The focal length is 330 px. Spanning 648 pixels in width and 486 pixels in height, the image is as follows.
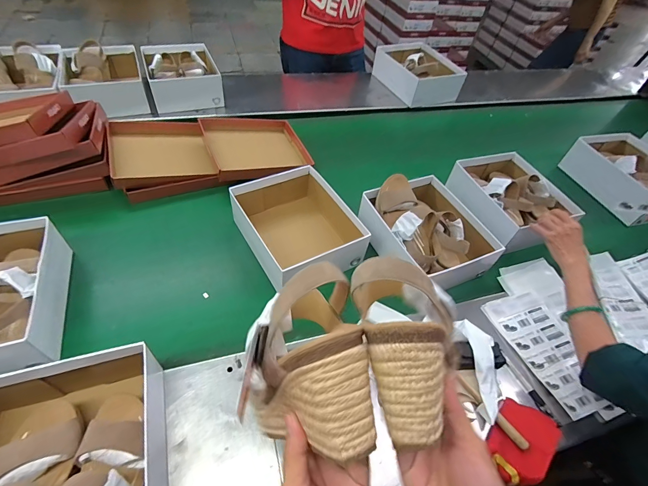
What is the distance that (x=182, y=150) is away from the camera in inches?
34.12

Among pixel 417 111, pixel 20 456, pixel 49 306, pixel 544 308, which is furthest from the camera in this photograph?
pixel 417 111

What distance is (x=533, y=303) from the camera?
72.5cm

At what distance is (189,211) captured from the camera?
838 mm

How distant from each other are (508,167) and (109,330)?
1116 mm

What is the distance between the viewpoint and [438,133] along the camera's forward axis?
1.379 metres

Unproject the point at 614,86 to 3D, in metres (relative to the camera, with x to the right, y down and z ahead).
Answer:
(1.678, -0.908, 1.912)

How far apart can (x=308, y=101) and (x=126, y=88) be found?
726mm

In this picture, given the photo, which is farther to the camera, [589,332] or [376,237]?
[376,237]

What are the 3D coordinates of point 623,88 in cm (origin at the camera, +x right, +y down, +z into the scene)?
(170.5, -87.9, 187.9)

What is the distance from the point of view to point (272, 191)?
851 millimetres

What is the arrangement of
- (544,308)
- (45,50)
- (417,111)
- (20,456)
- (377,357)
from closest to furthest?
(377,357)
(20,456)
(544,308)
(45,50)
(417,111)

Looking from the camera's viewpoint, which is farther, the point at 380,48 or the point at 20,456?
the point at 380,48

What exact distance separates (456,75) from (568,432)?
124.8cm

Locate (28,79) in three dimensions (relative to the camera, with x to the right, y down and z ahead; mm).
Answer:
(-903, -501, 1010)

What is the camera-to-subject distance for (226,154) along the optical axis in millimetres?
894

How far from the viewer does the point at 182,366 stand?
1.919ft

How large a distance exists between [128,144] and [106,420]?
0.654m

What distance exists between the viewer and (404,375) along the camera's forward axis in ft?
0.711

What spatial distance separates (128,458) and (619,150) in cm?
156.7

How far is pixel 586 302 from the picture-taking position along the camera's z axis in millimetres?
620

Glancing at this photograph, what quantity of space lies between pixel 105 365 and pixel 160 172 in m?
0.500
